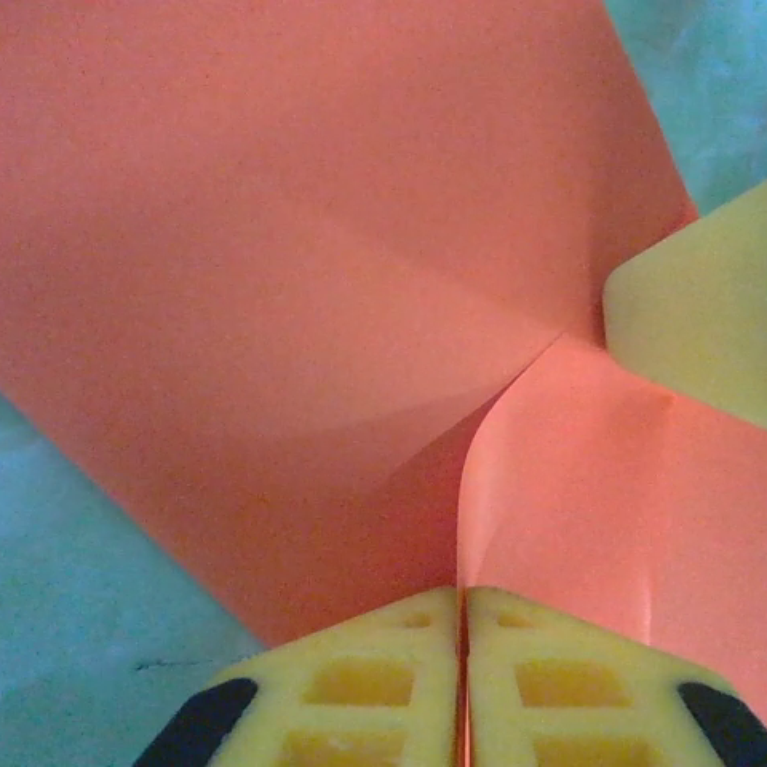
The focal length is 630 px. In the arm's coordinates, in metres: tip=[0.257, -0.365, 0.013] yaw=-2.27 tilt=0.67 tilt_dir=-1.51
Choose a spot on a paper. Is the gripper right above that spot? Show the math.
Paper: pixel (264, 272)
Where the gripper would land: (462, 579)
Offset right in the picture ≈ -0.030 m
Offset up in the picture ≈ 0.044 m
Picture right, in the arm's axes = (cos(yaw), sin(yaw)) = (cos(-2.27), sin(-2.27)) = (-0.644, -0.765)
Picture up, in the arm's axes = (-sin(yaw), cos(yaw)) = (0.765, -0.644)
Move = offset right × picture right + offset up × picture up = -0.030 × (-0.644, -0.765) + 0.044 × (0.765, -0.644) = (0.053, -0.005) m
New position = tip + move = (0.257, -0.365) + (0.053, -0.005) = (0.310, -0.370) m
Length of the move = √(0.053² + (-0.005)²) = 0.053 m
Lined up (within 0.02 m)? 0.053 ≥ 0.02, so no
